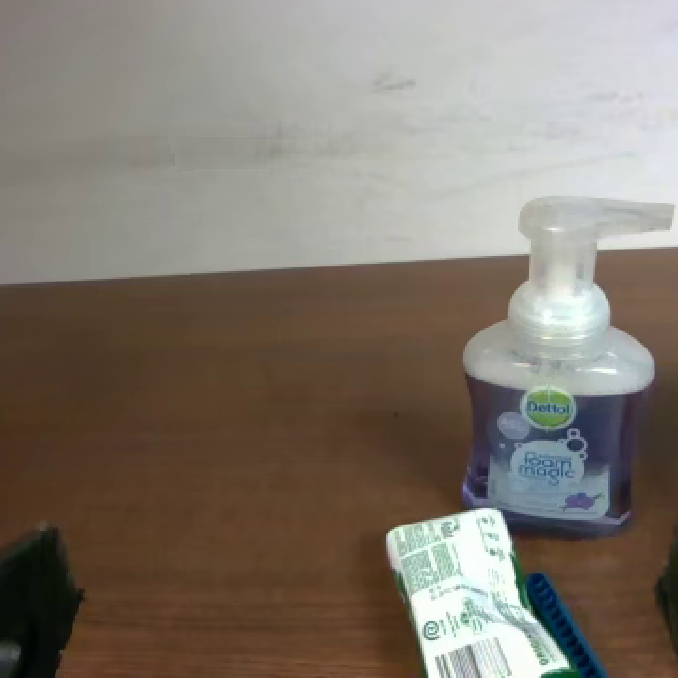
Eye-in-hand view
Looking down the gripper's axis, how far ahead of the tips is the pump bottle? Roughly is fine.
0.15 m ahead.
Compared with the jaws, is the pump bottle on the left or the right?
The pump bottle? right.
